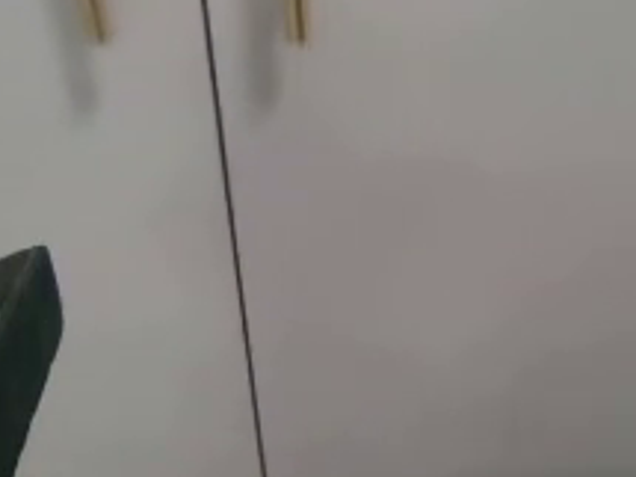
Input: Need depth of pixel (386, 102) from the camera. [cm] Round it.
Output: 45 cm
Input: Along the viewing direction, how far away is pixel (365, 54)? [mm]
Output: 435 mm
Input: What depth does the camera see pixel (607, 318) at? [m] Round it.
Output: 0.53 m
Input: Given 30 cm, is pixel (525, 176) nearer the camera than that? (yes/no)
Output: no
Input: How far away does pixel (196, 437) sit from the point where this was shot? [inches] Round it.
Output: 23 in
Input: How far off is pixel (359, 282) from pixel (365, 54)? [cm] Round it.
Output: 13 cm
